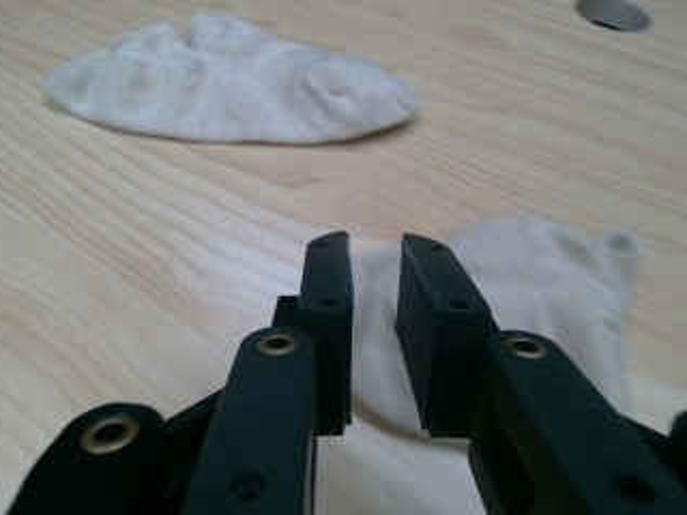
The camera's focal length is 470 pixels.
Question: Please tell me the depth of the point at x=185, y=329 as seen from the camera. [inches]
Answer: Roughly 6.1 in

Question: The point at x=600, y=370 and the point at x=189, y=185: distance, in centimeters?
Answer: Roughly 16.3 cm

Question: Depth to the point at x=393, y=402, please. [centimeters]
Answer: Roughly 13.8 cm

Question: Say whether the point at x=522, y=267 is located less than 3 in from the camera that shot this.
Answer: No

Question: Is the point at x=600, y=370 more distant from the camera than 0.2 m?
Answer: No

